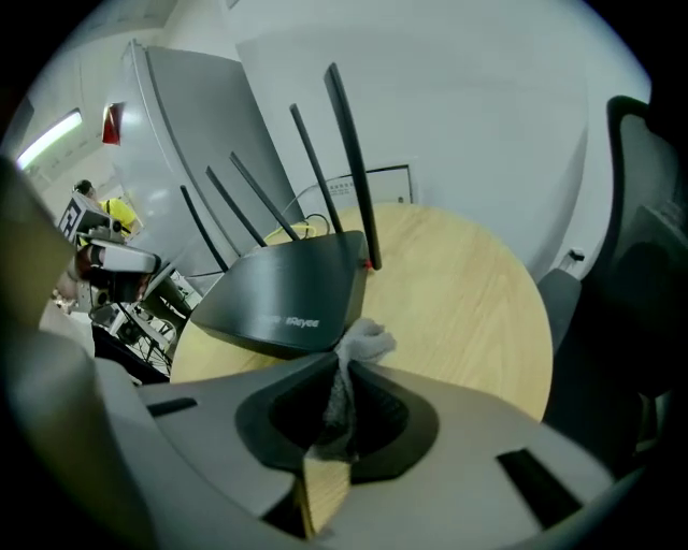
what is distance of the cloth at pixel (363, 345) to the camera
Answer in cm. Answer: Maybe 11.5cm.
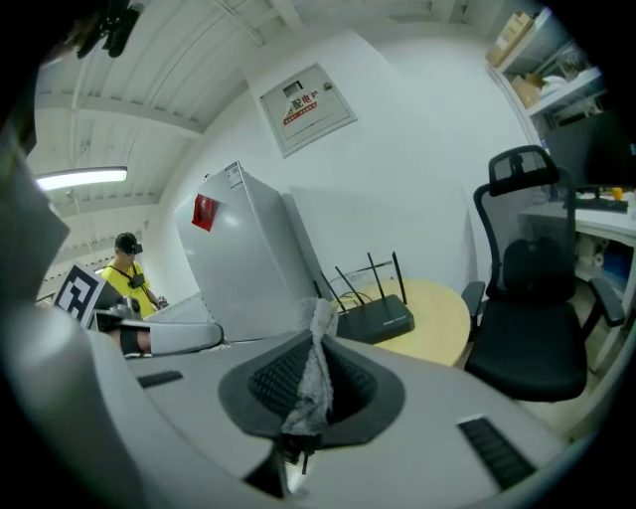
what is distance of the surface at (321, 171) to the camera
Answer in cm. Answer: Maybe 79.5cm.
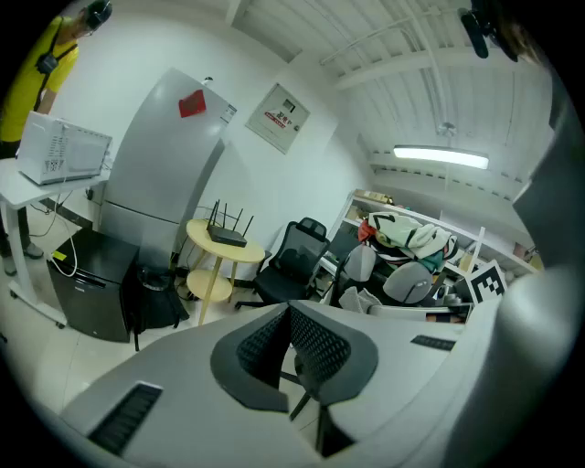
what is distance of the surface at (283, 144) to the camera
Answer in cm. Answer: Maybe 127.2cm.
